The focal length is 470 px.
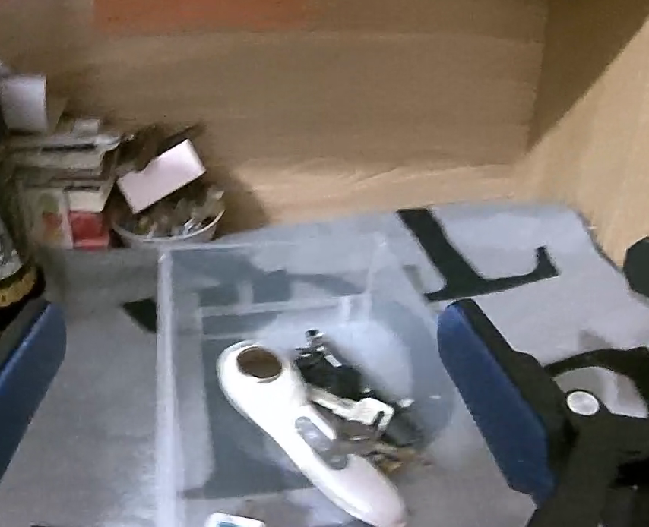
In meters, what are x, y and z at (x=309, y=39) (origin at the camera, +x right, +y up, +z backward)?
(-0.010, 0.219, -0.420)

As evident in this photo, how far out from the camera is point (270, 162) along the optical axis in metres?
0.482

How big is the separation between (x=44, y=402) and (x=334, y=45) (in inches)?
16.14

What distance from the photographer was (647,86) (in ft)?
1.214

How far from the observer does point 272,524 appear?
0.227 metres

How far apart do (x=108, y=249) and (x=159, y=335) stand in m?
0.158

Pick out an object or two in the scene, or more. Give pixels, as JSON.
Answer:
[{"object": "clear plastic bin", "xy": [169, 366]}]

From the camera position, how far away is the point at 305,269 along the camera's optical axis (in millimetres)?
343

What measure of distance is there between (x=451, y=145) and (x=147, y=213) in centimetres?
36.0

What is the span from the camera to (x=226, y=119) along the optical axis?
441 millimetres

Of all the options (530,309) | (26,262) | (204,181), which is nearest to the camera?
(26,262)

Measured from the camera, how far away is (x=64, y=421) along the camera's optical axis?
255 mm

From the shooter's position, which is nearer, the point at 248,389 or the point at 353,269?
the point at 248,389

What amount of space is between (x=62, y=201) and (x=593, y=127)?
546mm

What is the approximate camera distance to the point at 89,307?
13.20 inches

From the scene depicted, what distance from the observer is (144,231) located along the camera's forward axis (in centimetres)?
38.2

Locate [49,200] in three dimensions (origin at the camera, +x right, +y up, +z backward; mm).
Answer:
(-215, 43, -319)

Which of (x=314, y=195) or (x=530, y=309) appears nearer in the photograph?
(x=530, y=309)
